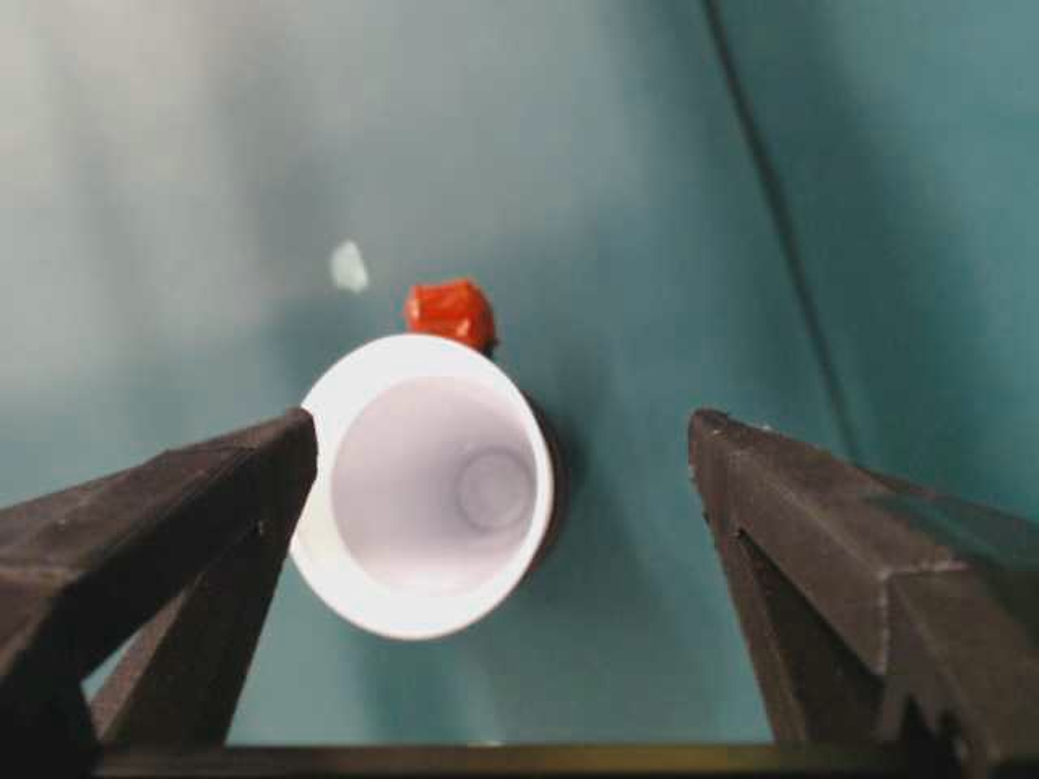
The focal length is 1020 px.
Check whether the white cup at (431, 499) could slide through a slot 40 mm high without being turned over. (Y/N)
N

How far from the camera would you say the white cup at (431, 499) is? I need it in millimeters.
342 mm

